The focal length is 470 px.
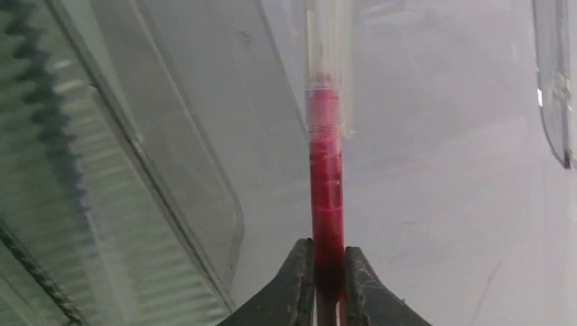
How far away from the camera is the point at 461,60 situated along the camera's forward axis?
12.69 inches

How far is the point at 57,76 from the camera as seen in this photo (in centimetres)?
13.9

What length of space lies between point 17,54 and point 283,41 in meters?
0.20

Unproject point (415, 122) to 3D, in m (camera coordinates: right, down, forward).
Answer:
(0.095, -0.030, 0.344)

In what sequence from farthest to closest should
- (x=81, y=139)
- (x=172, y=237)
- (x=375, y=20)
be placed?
(x=375, y=20)
(x=172, y=237)
(x=81, y=139)

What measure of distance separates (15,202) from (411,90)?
25.5 centimetres

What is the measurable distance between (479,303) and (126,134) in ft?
1.30

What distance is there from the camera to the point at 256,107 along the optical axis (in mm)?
324

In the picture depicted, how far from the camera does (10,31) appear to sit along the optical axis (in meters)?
0.13

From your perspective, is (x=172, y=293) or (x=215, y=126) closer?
(x=172, y=293)

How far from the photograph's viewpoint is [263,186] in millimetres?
334

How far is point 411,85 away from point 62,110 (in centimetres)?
24.5

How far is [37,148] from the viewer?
151mm

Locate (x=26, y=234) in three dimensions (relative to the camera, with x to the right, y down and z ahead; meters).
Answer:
(-0.086, 0.024, 0.164)

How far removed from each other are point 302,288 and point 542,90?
0.978 ft

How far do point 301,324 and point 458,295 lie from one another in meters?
0.39

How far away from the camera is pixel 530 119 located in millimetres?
340

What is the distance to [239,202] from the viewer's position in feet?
1.10

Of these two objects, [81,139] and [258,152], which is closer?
[81,139]

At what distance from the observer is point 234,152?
330mm

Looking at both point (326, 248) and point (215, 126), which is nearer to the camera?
point (326, 248)

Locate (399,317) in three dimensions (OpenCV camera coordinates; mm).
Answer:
(21, 29, 84)

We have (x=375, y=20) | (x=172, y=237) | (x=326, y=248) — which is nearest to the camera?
(x=326, y=248)
